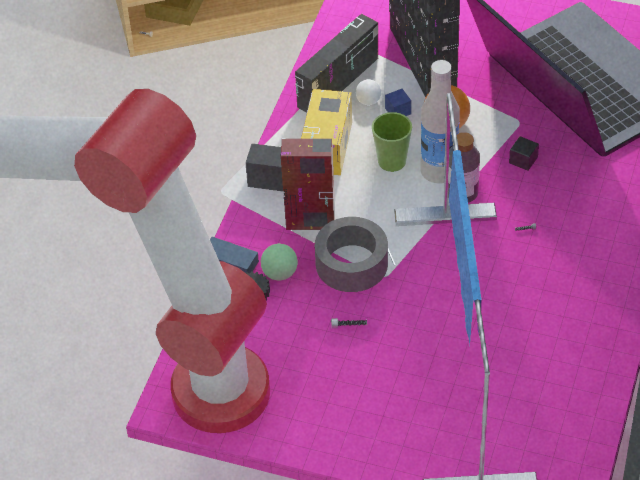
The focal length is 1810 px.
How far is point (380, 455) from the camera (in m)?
2.58
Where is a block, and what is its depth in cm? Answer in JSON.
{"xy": [523, 153], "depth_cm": 290.6}
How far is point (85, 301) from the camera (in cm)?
357.7
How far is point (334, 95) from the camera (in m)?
2.95
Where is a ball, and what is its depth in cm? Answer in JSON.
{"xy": [368, 92], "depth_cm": 300.5}
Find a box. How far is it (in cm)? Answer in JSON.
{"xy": [330, 122], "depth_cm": 291.5}
